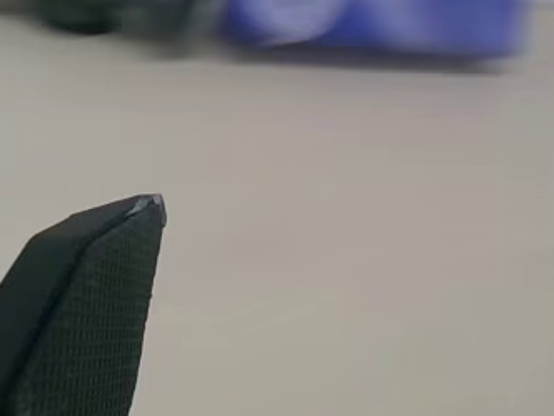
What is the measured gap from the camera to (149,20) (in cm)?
44.0

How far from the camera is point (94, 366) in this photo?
0.259 feet

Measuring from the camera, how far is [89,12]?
459 millimetres

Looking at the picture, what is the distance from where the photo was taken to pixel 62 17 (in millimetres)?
465

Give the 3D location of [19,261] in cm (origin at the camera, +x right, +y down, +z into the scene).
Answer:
(-2.9, 0.6, 7.8)

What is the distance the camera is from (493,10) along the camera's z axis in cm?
47.4

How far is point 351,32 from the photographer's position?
0.459 metres

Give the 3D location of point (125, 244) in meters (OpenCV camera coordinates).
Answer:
(-0.020, 0.005, 0.091)

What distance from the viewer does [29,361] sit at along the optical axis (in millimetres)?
65

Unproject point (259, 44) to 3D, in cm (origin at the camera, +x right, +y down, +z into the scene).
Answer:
(-1.2, -11.6, 46.1)

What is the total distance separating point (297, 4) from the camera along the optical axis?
0.444 m

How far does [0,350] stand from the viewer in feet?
0.215
